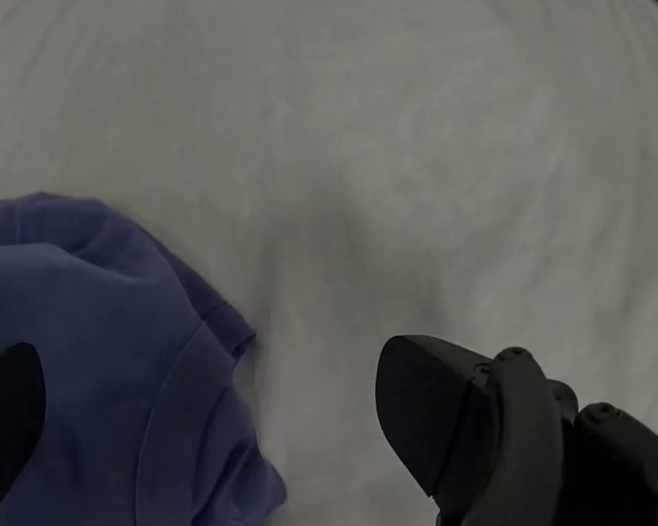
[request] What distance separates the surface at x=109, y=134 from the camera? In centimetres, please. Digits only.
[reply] 20.2
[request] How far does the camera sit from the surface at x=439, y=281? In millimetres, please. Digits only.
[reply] 179
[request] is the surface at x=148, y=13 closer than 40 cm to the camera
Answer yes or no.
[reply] Yes.
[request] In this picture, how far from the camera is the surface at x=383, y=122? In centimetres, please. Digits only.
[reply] 21.7
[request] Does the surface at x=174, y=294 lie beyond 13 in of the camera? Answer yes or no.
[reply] No.
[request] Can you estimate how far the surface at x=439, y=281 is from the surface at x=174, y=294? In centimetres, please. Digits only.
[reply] 12.1
